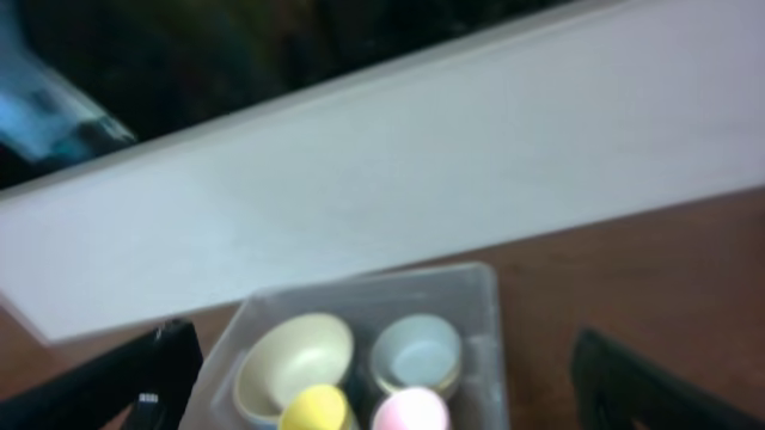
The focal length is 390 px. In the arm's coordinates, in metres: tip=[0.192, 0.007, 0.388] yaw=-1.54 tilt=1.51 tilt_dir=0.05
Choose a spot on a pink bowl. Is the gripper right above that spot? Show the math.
Pink bowl: at (412, 411)
Going straight down, the gripper lands: below the picture
Gap right in the picture ~ -0.072 m
Gap up in the picture ~ 0.189 m
Picture right, in the arm's axes = (cos(yaw), sin(yaw)) = (cos(-1.54), sin(-1.54)) = (0.031, -1.000)
Picture up, in the arm's axes = (-sin(yaw), cos(yaw)) = (1.000, 0.031)
Move = gap right * picture right + gap up * picture up = -0.072 * (0.031, -1.000) + 0.189 * (1.000, 0.031) = (0.187, 0.078) m
Goal = tip + move = (0.192, 0.007) + (0.187, 0.078) = (0.379, 0.085) m
Length of the move = sqrt(0.187**2 + 0.078**2) = 0.203 m
Lined up (within 0.02 m)? 0.203 >= 0.02, so no
